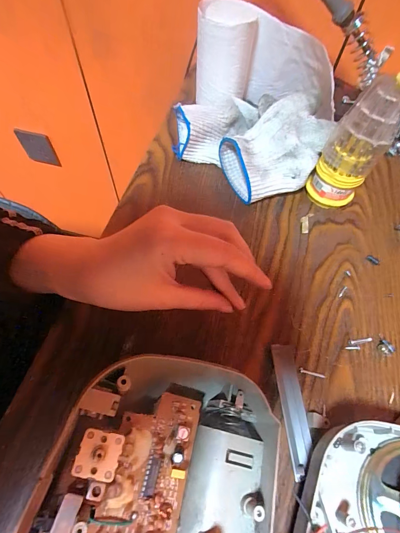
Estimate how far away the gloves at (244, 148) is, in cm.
31.1
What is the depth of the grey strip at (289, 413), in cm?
21.1
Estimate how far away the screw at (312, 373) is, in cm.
22.3
